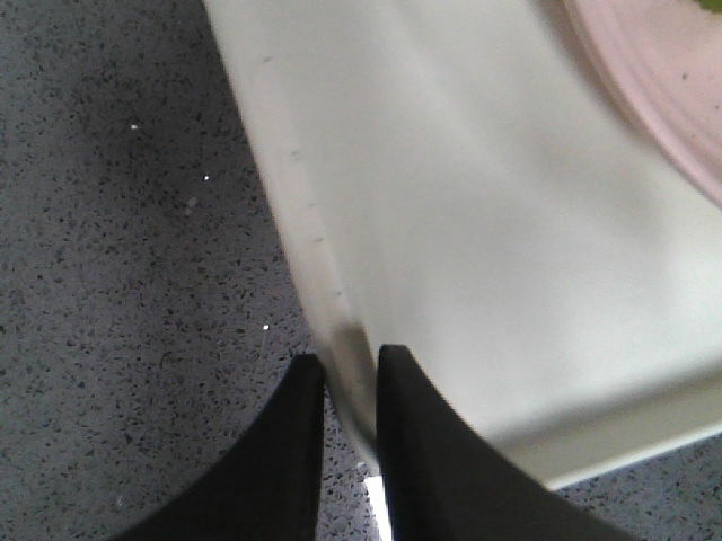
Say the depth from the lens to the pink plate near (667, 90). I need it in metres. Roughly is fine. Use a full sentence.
From the lens, the pink plate near (667, 90) is about 0.15 m away.
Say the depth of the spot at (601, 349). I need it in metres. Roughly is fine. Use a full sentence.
From the lens, the spot at (601, 349) is about 0.14 m away.
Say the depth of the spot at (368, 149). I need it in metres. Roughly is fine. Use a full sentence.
From the lens, the spot at (368, 149) is about 0.14 m away.
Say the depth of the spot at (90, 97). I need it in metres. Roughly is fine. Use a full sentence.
From the lens, the spot at (90, 97) is about 0.23 m away.
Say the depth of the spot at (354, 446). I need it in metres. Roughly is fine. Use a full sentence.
From the lens, the spot at (354, 446) is about 0.14 m away.
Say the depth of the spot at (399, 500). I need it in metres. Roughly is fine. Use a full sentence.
From the lens, the spot at (399, 500) is about 0.09 m away.
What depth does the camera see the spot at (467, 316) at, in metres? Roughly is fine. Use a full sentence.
The spot at (467, 316) is at a depth of 0.14 m.
